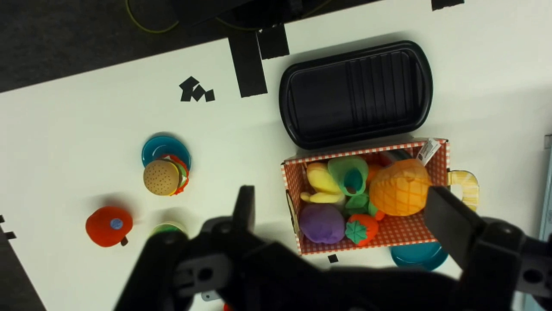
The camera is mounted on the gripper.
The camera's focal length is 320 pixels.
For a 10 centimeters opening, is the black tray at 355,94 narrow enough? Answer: Nope.
